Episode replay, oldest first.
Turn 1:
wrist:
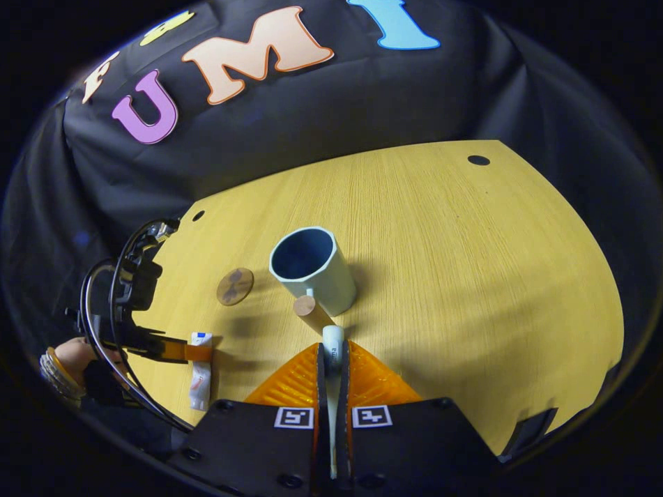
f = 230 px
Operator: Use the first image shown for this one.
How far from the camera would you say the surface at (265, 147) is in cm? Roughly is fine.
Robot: 58
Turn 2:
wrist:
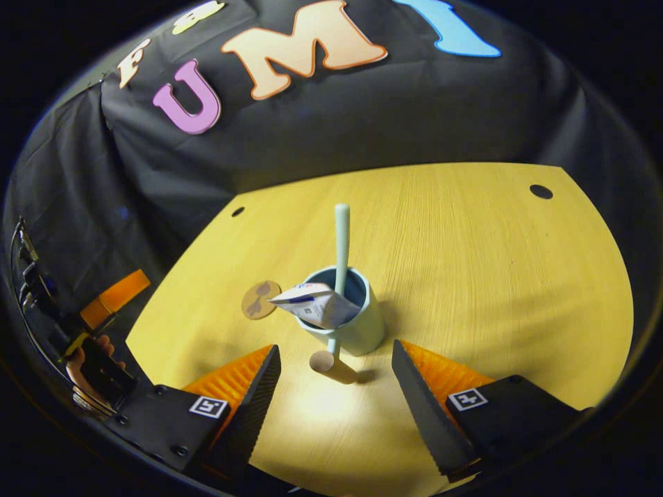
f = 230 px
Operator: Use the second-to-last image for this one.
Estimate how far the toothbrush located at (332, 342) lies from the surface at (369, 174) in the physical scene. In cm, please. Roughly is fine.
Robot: 41
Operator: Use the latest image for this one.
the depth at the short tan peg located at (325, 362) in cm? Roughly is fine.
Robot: 15
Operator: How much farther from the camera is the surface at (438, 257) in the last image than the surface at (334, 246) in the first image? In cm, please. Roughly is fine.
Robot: 7
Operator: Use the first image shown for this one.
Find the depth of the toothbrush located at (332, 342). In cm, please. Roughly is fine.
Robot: 13
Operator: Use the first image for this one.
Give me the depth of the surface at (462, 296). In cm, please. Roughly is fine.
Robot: 21
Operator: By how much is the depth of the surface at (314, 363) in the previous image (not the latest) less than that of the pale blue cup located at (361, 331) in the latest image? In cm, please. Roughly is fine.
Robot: 6
